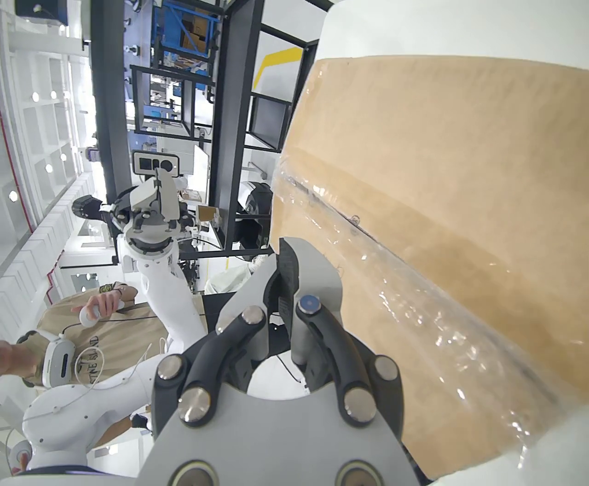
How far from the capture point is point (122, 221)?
0.274 m

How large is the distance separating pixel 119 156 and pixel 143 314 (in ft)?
1.775

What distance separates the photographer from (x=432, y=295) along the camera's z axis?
143mm

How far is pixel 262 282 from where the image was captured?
103 mm

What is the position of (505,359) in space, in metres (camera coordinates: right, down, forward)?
(0.114, 0.060, 0.109)

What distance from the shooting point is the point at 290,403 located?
0.191 feet

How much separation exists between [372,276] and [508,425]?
4.43 inches

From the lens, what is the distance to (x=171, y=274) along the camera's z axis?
0.430 meters

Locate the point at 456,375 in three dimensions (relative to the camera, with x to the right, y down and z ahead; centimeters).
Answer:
(10.2, 8.0, 13.1)

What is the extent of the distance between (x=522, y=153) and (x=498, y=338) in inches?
3.80

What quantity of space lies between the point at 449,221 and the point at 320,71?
0.671ft

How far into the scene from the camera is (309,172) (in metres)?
0.243

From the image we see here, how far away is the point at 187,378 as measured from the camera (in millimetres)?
68

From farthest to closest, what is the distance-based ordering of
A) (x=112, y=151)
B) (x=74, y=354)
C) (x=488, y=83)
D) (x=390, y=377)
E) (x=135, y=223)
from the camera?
(x=74, y=354) > (x=112, y=151) > (x=135, y=223) > (x=488, y=83) > (x=390, y=377)

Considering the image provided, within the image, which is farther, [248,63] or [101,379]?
[101,379]

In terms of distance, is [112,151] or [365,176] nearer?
[365,176]

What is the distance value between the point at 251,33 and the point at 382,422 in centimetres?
76.3

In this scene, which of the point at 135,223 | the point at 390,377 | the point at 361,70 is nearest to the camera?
the point at 390,377

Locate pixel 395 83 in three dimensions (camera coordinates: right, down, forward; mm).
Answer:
(78, -118, 153)

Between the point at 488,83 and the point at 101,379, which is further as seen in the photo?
the point at 101,379

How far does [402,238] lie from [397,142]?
0.069 metres

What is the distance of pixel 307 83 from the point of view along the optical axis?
24.4cm

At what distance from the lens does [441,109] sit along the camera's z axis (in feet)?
0.420
